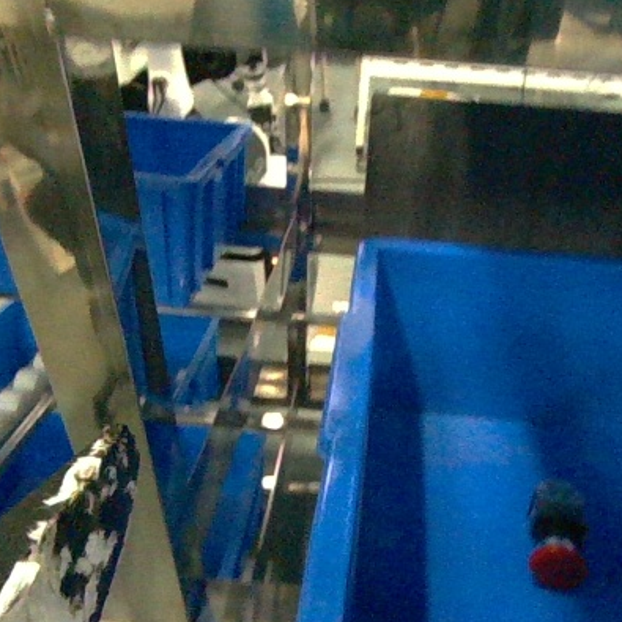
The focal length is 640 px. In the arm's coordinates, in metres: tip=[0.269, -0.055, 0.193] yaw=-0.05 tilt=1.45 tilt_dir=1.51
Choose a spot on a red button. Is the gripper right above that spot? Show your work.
Red button: pixel (559, 540)
Going straight down, the gripper lands: below the image
Gap right in the image ≈ 0.153 m
Gap up in the image ≈ 0.174 m
Image right, in the arm's axes = (cos(yaw), sin(yaw)) = (cos(-0.05), sin(-0.05)) = (0.999, -0.050)
Image up, in the arm's axes = (-sin(yaw), cos(yaw)) = (0.050, 0.999)
Move = gap right × image right + gap up × image up = 0.153 × (0.999, -0.050) + 0.174 × (0.050, 0.999) = (0.162, 0.166) m
Target = tip + move = (0.269, -0.055) + (0.162, 0.166) = (0.431, 0.111) m
Distance to move = √(0.162² + 0.166²) = 0.232 m
Lined up (within 0.02 m)? 0.232 ≥ 0.02, so no
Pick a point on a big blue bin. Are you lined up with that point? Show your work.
Big blue bin: pixel (362, 425)
Going straight down, the gripper lands: below the image
Gap right in the image ≈ 0.008 m
Gap up in the image ≈ 0.151 m
Image right, in the arm's axes = (cos(yaw), sin(yaw)) = (cos(-0.05), sin(-0.05)) = (0.999, -0.050)
Image up, in the arm's axes = (-sin(yaw), cos(yaw)) = (0.050, 0.999)
Move = gap right × image right + gap up × image up = 0.008 × (0.999, -0.050) + 0.151 × (0.050, 0.999) = (0.016, 0.150) m
Target = tip + move = (0.269, -0.055) + (0.016, 0.150) = (0.285, 0.095) m
Distance to move = √(0.016² + 0.150²) = 0.151 m
Lined up (within 0.02 m)? 0.151 ≥ 0.02, so no
